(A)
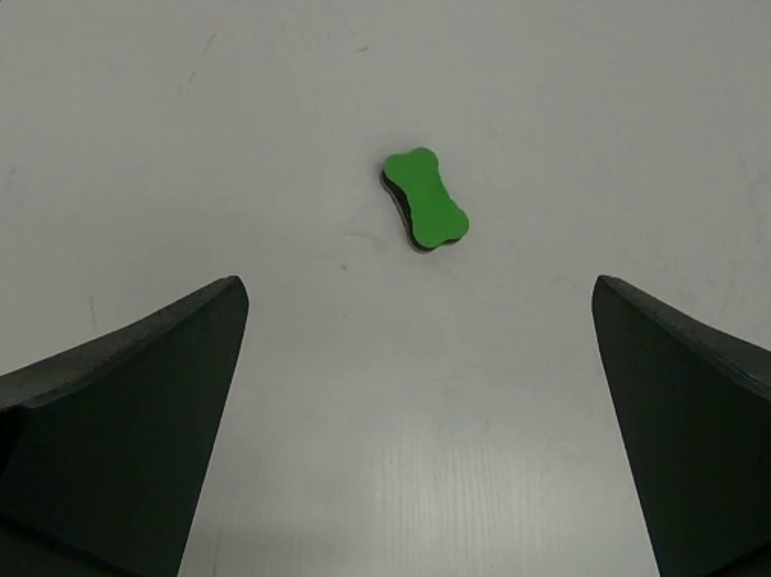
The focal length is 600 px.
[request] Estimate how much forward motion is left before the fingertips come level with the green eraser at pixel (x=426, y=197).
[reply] Around 0.192 m.
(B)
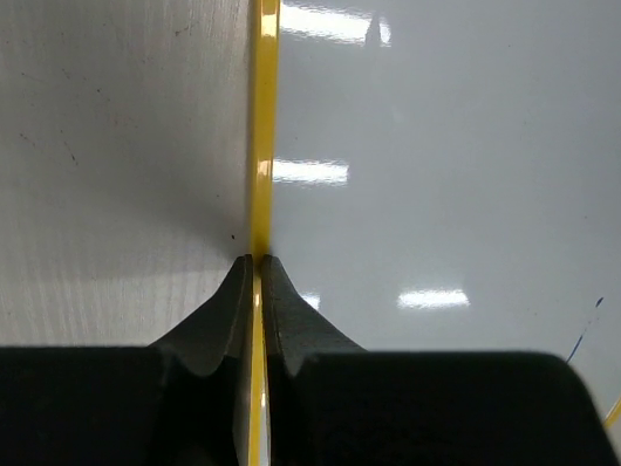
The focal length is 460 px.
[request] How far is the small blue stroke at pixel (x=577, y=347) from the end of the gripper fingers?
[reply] Around 0.165 m.
